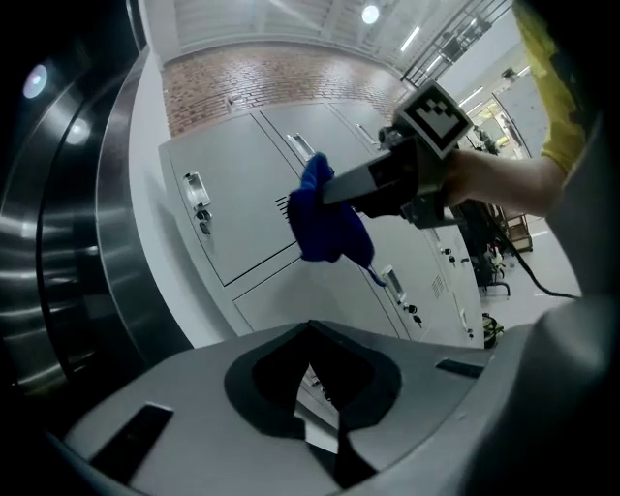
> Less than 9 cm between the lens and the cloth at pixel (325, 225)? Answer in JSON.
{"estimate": false}
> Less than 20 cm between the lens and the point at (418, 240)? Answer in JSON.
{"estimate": false}
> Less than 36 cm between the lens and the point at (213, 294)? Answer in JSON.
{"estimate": true}
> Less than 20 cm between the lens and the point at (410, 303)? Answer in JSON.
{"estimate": false}
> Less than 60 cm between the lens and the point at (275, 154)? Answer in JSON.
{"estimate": true}
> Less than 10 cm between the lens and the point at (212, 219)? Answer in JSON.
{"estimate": false}
